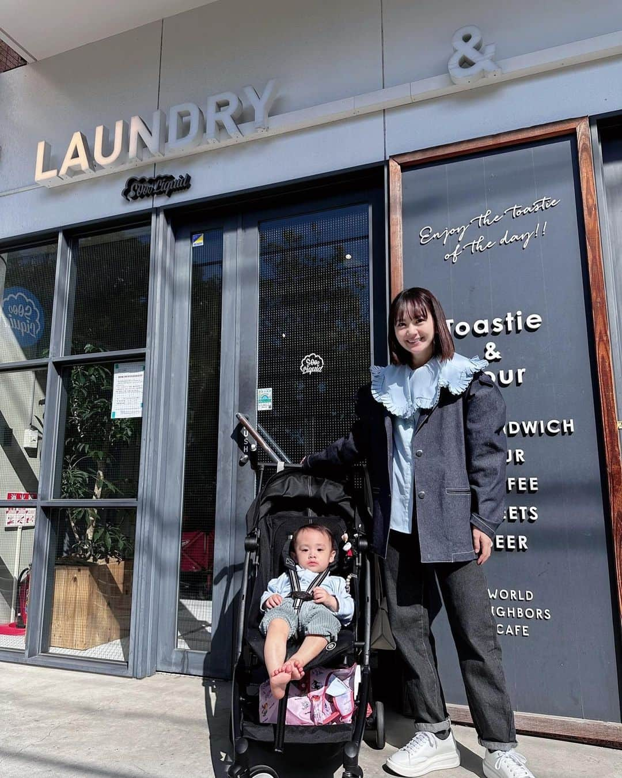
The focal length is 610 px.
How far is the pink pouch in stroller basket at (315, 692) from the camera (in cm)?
233.6
